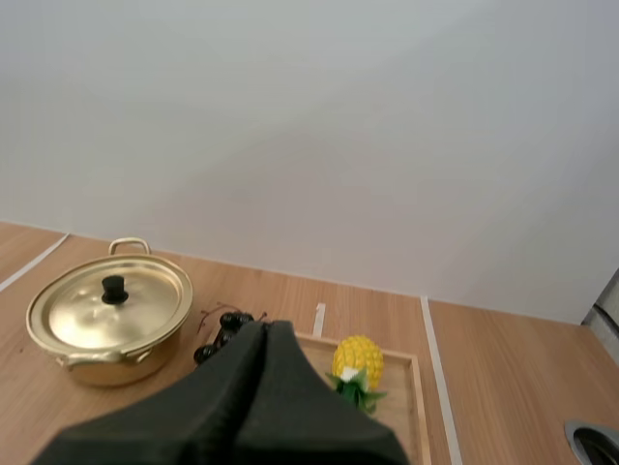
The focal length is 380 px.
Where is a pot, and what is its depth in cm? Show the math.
Pixel: (109, 313)
Opposite edges: (61, 365), (173, 263)
Apparent size = √((173 − 61)² + (365 − 263)²) = 151 px
Real size ≈ 16.7 cm
Depth = focal length × real size ÷ apparent size = 380 × 16.7 ÷ 151 = 42.0 cm
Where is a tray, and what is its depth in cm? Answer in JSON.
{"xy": [401, 399], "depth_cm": 43.2}
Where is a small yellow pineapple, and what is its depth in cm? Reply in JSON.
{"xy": [357, 361], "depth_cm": 40.1}
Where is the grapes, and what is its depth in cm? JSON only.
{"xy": [221, 334], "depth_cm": 44.7}
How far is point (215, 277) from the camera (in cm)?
59.6
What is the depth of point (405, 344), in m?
0.520
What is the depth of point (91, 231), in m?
0.634
